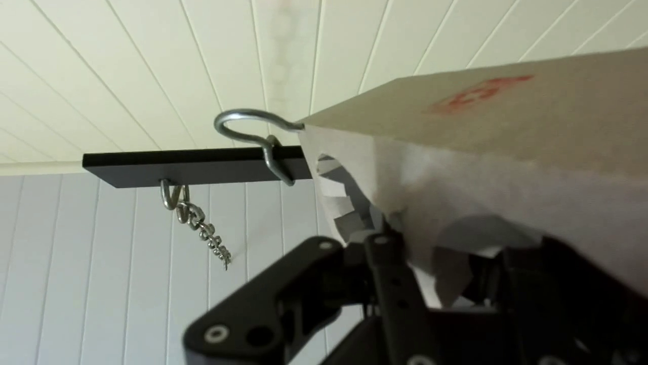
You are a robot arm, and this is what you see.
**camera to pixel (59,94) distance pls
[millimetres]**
around 594 millimetres

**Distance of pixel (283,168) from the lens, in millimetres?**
around 290 millimetres

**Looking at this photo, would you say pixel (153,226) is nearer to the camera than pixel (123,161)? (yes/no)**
no

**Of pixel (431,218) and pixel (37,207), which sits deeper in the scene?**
pixel (37,207)

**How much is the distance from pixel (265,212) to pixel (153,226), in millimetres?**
around 251 millimetres

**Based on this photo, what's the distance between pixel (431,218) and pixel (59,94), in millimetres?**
around 674 millimetres

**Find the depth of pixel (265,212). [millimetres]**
around 867 millimetres

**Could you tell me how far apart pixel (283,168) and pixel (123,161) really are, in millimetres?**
around 112 millimetres

